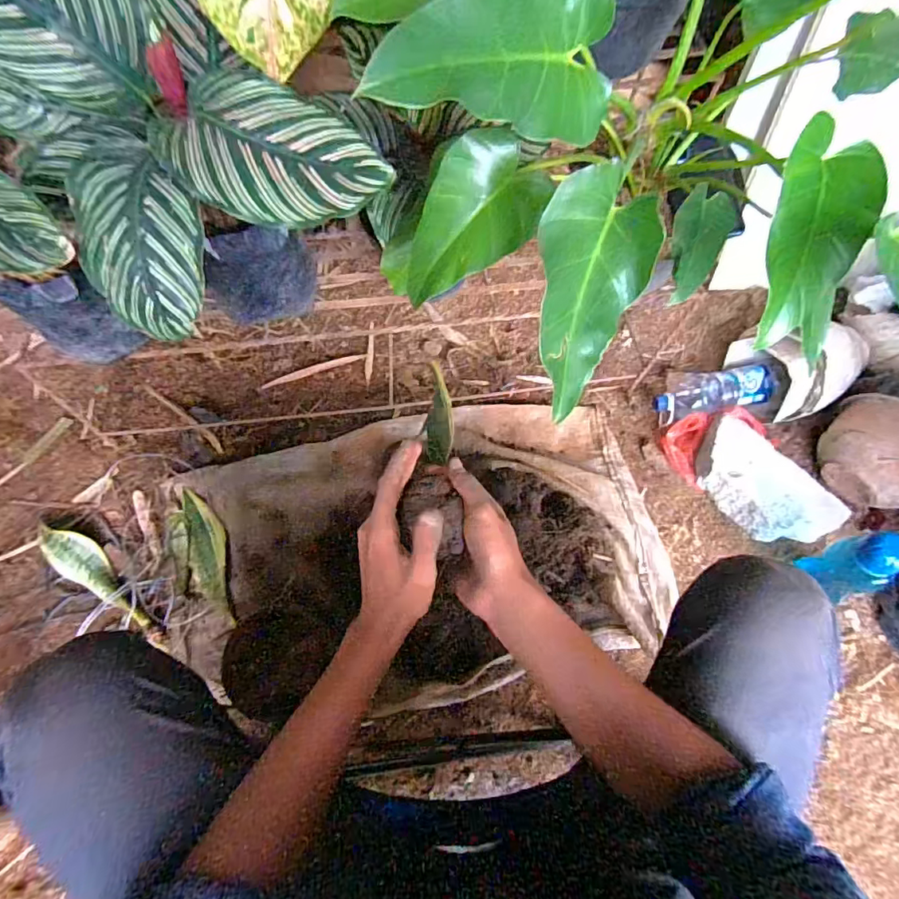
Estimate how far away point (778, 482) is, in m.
0.875
